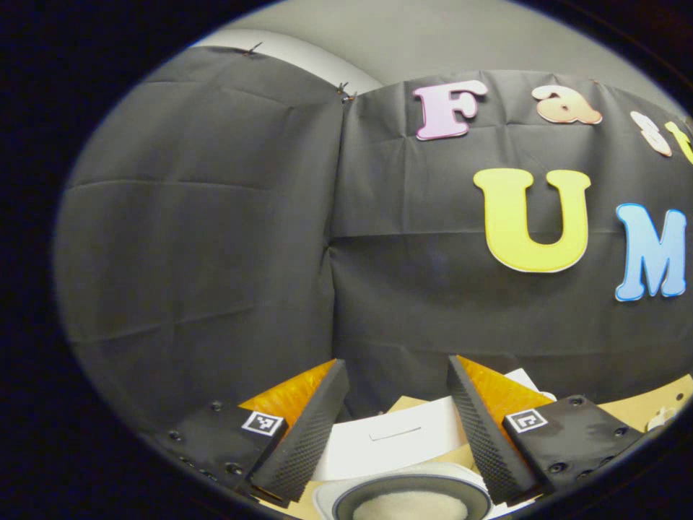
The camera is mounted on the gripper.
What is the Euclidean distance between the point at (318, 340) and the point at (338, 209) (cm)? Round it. ~56 centimeters
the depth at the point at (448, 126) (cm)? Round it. ~63 centimeters
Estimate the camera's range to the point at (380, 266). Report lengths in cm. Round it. ~77 centimeters
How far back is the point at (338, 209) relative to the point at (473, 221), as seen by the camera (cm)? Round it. ~29 centimeters
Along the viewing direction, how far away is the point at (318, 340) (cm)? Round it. ~81 centimeters
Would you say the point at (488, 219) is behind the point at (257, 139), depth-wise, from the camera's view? no
